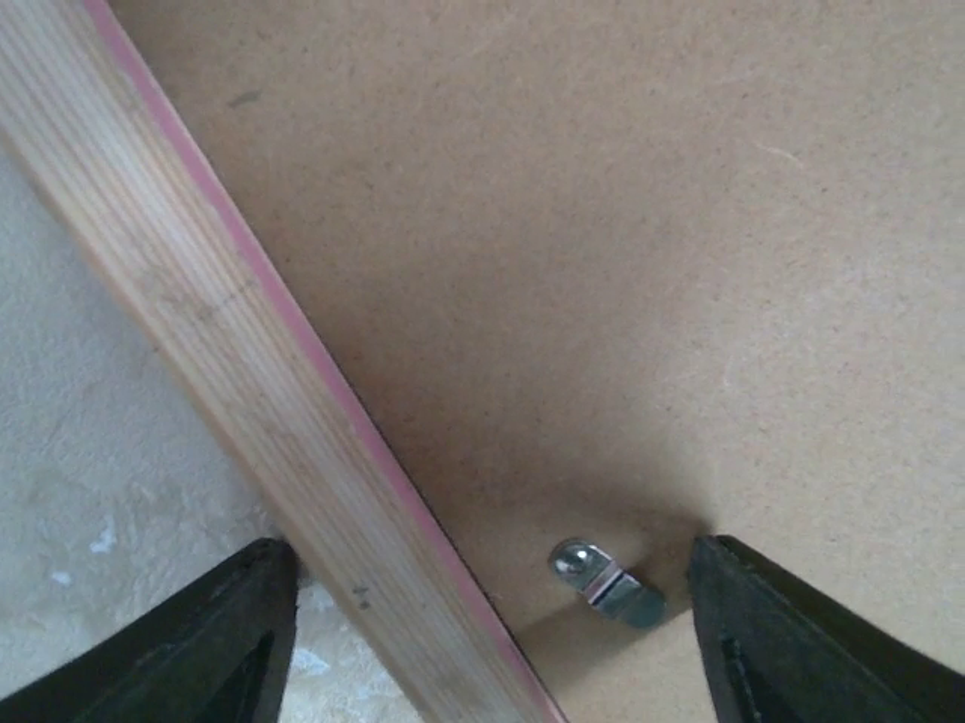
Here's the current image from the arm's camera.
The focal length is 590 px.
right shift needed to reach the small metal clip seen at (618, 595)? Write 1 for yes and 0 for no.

1

